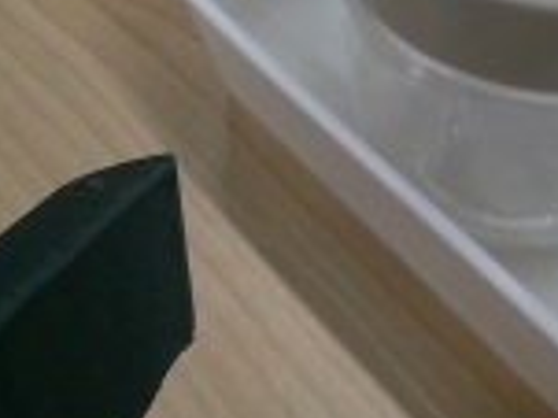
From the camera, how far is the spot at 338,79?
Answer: 21.8 cm
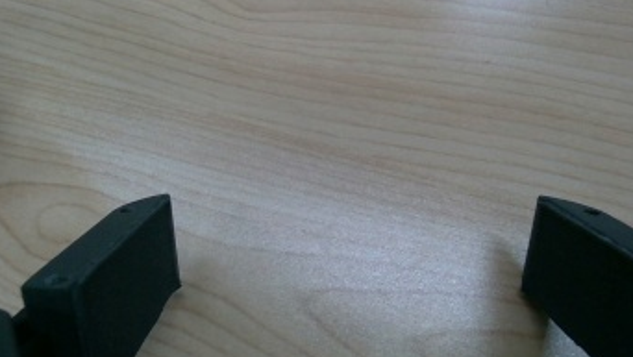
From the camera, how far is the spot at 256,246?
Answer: 10.6 cm
